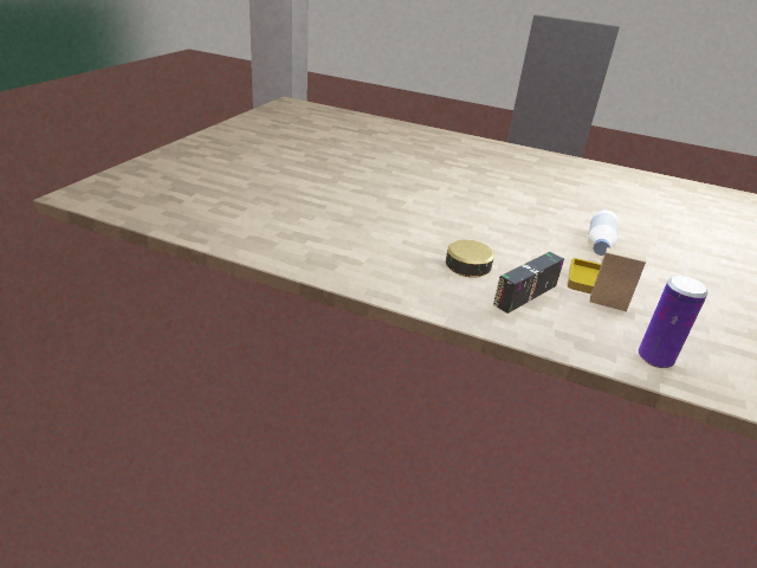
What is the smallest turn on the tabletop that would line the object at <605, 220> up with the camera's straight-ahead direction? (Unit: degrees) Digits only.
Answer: 18
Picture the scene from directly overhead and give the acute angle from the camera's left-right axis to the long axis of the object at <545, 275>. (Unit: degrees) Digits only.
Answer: 42
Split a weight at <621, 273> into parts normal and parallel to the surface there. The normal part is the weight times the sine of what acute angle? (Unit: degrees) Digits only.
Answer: 0
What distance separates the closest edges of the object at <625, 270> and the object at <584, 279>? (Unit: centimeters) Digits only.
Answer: 1
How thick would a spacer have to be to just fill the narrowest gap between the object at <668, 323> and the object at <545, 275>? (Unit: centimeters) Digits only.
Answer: 18
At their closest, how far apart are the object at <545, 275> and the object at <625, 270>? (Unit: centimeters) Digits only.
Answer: 6
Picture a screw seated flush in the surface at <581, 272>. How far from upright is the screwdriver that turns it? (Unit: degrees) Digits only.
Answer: 1
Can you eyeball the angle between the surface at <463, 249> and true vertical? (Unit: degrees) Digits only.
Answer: 90
